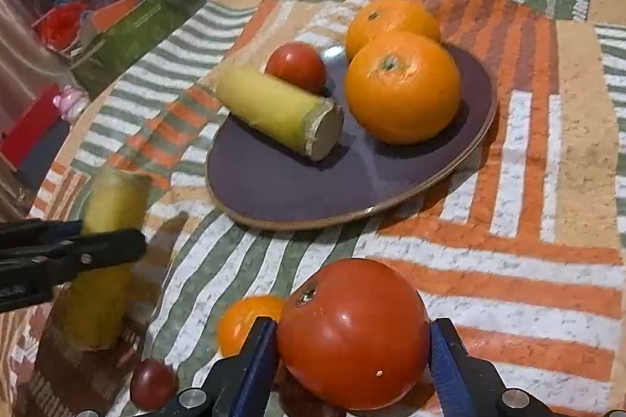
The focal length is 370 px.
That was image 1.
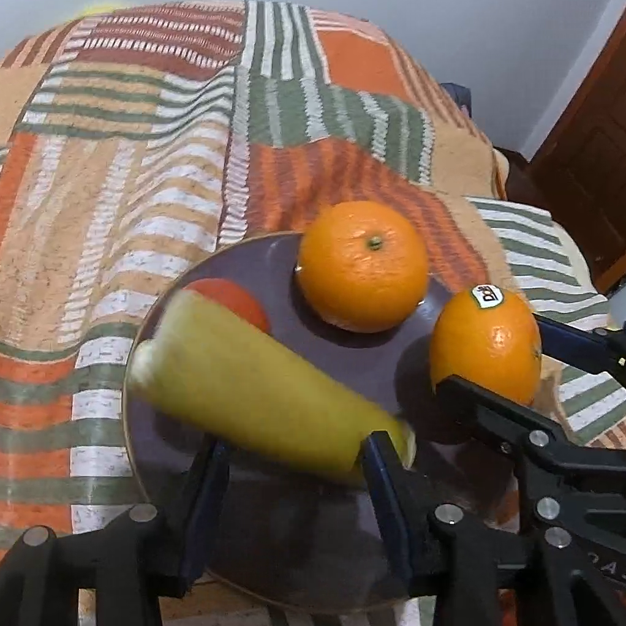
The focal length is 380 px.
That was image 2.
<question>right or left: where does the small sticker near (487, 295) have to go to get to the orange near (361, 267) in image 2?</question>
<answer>left</answer>
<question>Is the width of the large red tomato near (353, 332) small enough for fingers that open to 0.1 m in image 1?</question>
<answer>yes</answer>
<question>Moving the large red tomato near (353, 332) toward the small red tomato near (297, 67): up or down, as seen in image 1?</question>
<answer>up</answer>
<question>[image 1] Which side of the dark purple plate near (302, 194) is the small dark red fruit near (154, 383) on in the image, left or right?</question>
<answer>left</answer>
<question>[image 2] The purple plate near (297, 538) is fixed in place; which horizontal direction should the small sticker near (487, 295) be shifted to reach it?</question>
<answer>left</answer>
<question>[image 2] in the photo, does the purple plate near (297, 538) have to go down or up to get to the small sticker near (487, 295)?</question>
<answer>up</answer>
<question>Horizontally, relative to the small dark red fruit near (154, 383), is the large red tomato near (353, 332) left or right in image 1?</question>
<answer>right</answer>
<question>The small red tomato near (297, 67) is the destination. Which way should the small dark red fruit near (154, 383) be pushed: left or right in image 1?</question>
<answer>right</answer>
